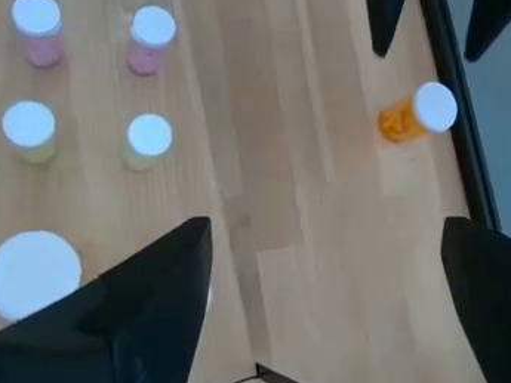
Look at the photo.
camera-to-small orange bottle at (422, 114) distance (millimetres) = 429
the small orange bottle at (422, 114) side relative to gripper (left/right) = right
